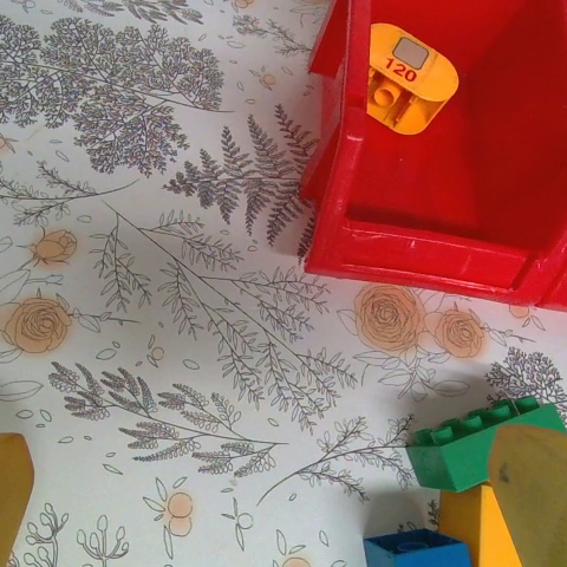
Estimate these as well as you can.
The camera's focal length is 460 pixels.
Prompt: If you covered the right half of this photo with your hand, would most of the green lego at (450, 454) still be visible?
Response: no

Prompt: If I pad the canvas so the orange-yellow lego at (414, 79) ends up centred, which side needs no padding, left or right?
Response: left

Prompt: If you faced the camera, which of your ears, right or left, would be farther from the orange-yellow lego at (414, 79)?
Response: right

